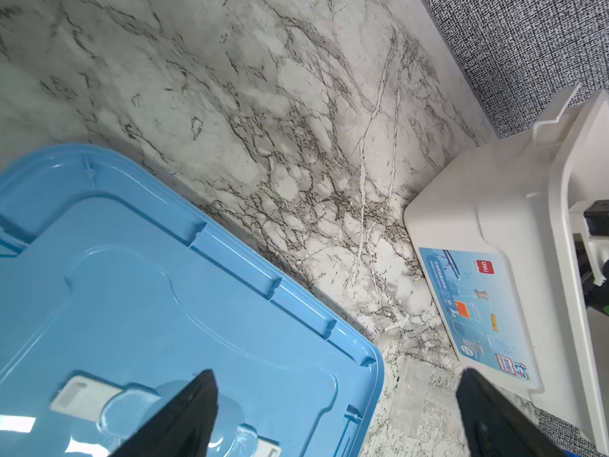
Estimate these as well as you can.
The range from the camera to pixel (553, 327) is 23 centimeters.
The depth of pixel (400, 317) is 33 centimeters.
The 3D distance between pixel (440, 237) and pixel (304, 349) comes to 18 centimeters.
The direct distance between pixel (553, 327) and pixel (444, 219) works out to 14 centimeters.
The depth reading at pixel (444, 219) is 27 centimeters.
